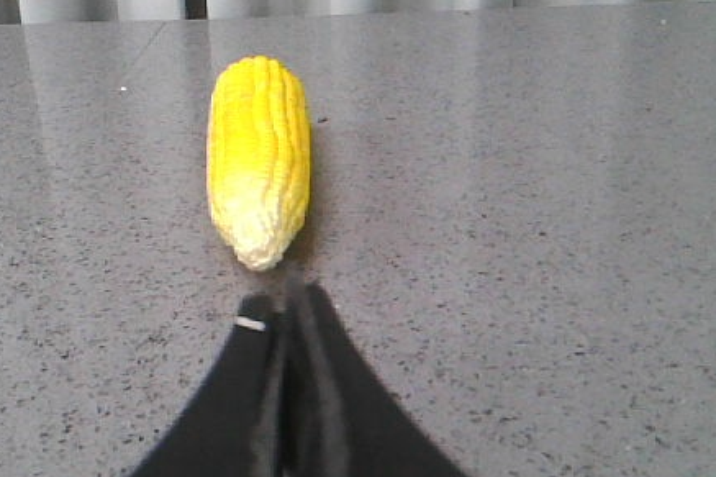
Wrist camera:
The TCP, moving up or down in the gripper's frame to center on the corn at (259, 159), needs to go 0.055 m down.
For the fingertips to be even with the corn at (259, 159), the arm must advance 0.205 m.
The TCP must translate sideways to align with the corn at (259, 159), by 0.010 m left.
